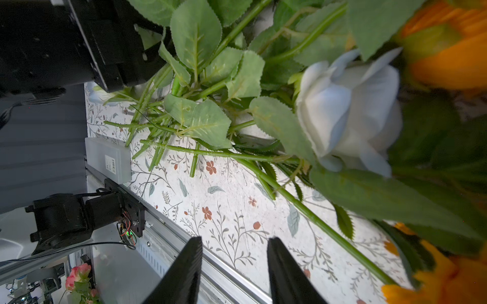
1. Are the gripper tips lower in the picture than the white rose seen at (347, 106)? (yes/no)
Yes.
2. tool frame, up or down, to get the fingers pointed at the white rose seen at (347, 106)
Up.
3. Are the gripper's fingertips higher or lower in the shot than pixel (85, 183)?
Lower.
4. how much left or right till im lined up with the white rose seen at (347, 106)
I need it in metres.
0.050 metres to the right.
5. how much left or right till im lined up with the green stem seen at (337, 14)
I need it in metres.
0.052 metres to the right.
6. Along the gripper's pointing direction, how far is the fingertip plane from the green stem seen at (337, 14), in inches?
1.9 inches.
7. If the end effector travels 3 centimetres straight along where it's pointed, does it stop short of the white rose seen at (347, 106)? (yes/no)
No.
